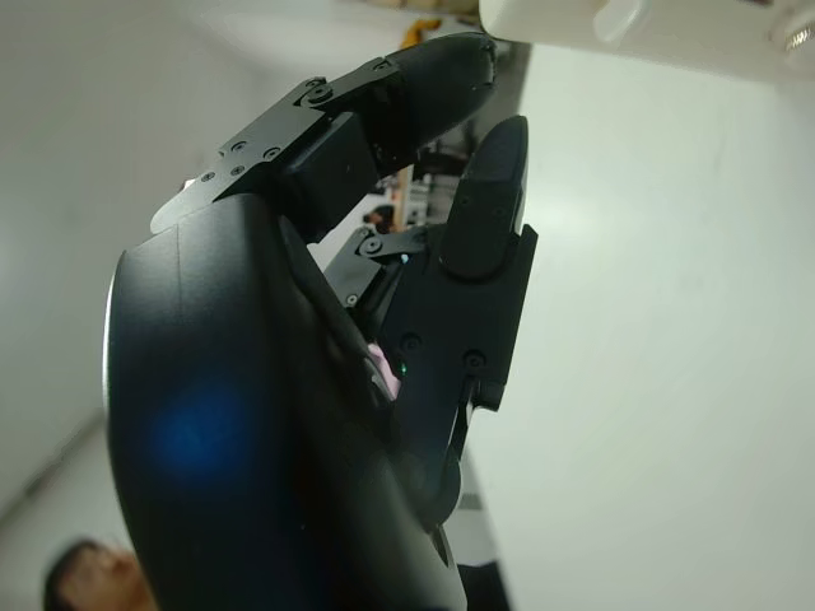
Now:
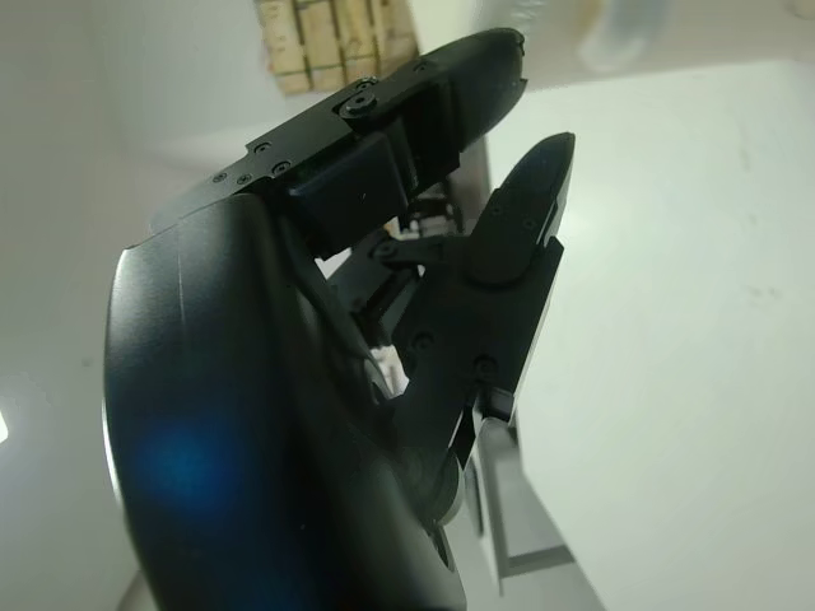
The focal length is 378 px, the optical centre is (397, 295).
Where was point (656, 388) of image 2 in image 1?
[586, 353]
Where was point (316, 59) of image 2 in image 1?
out of view
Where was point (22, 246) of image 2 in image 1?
[26, 83]
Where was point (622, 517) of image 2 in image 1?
[526, 459]
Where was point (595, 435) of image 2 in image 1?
[526, 390]
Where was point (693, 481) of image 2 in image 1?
[590, 432]
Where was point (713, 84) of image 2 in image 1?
[714, 96]
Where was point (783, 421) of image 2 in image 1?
[671, 388]
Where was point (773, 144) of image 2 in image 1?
[739, 158]
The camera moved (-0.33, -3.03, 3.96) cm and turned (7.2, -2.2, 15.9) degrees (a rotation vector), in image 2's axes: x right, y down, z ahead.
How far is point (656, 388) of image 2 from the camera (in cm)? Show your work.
Same point in image 1: (586, 353)
Lens distortion: small
Without the rotation = (586, 353) rotated by (-7.2, 2.2, -15.9) degrees = (624, 345)
Shift in y = 345 − 388 = -43 px
Pixels from centre = 345 − 295 = 50 px
Depth = (focal length × move down − pixels from centre × move ahead) ÷ shift = (378 × (-3.03) − 50 × 3.96) ÷ (-43) = (-1145.34 − 198) ÷ (-43) = -1343.34 ÷ (-43) = 31.2 cm
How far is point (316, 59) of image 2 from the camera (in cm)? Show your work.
Same point in image 1: out of view, so can't triangulate
Estimated depth ≈ 265.9 cm
